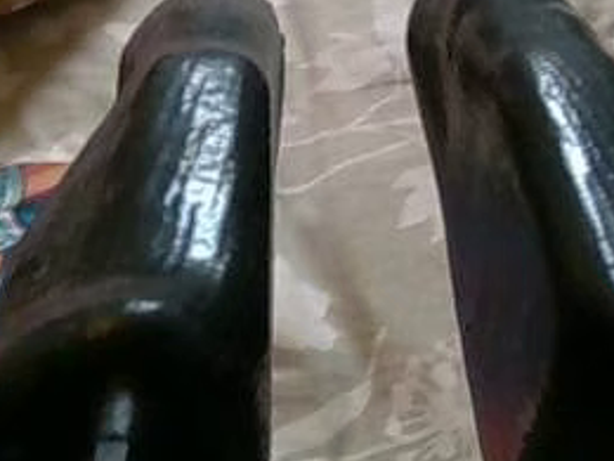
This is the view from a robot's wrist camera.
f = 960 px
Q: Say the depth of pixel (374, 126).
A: around 427mm
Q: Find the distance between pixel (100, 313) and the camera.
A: around 73mm
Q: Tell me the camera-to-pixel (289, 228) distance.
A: around 399mm
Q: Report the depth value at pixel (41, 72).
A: around 431mm
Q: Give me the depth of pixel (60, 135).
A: around 412mm
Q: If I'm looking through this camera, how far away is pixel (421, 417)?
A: around 361mm
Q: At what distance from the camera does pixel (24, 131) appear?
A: around 413mm
